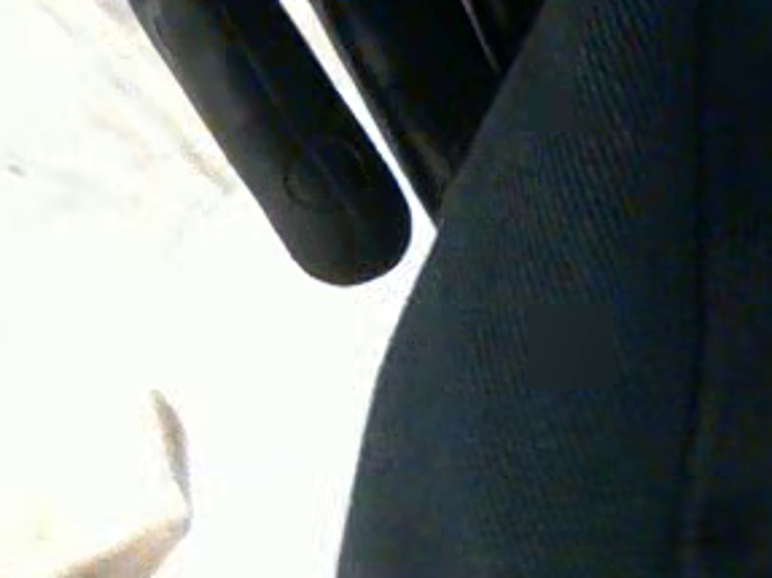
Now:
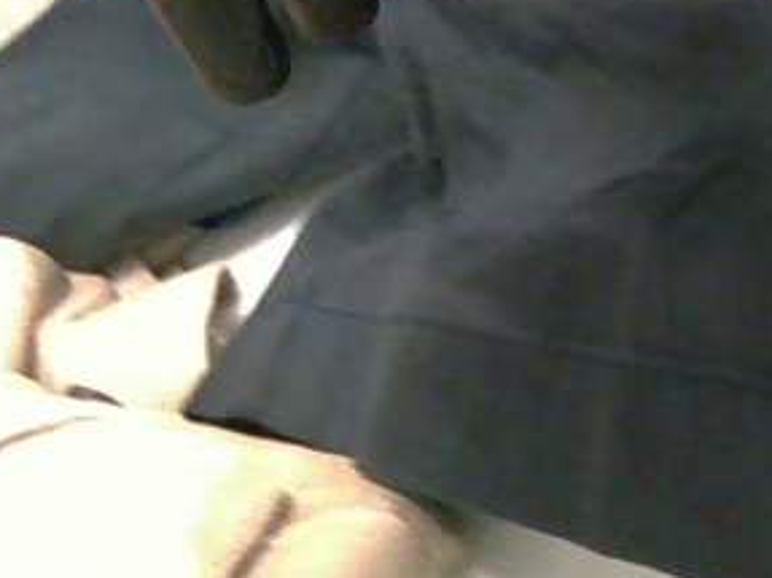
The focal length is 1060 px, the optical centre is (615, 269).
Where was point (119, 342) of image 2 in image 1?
out of view
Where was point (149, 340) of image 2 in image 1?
out of view
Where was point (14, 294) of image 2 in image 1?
out of view
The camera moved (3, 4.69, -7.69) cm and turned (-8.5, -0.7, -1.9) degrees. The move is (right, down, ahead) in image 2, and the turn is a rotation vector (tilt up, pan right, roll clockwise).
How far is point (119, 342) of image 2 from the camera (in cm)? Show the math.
Match in image 1: out of view, so can't triangulate
Estimated depth ~ 31.6 cm
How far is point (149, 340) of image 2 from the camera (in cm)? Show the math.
Match in image 1: out of view, so can't triangulate
Estimated depth ~ 31.4 cm
